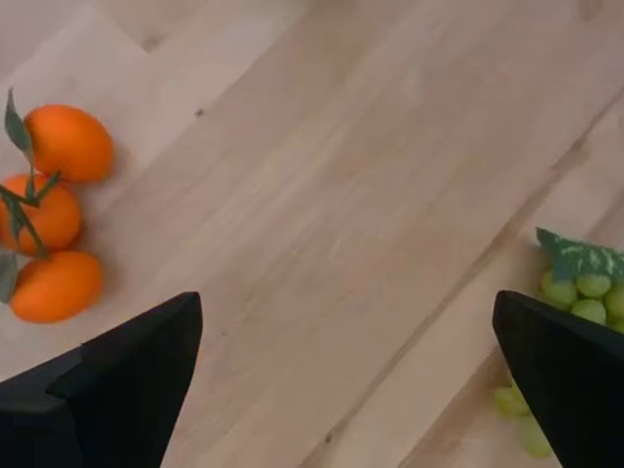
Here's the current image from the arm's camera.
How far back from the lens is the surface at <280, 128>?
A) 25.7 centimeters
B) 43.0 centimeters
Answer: A
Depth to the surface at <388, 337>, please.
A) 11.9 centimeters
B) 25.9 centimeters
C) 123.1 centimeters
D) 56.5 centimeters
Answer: B
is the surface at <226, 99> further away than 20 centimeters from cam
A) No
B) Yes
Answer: B
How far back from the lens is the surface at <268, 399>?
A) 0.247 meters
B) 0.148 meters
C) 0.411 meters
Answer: A
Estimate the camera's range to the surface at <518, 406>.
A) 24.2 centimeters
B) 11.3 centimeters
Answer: A
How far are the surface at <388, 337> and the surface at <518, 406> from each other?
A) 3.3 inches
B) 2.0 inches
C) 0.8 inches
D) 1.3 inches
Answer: A
